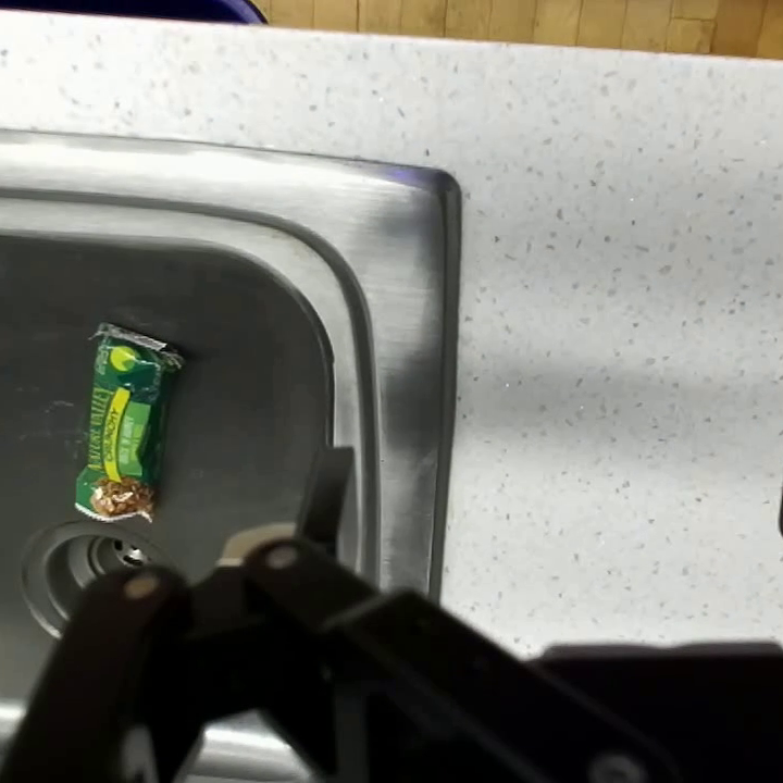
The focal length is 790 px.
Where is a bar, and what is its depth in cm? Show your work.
Pixel: (127, 423)
Edge pixels: (88, 418), (161, 434)
Size in pixels = sqrt((161 - 88)^2 + (434 - 418)^2) = 75 px
Actual size ≈ 4.1 cm
Depth = focal length * actual size / size in pixels = 790 * 4.1 / 75 = 43.2 cm
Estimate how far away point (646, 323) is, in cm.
30.1
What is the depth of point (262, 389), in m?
0.466
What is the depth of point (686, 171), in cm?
27.7
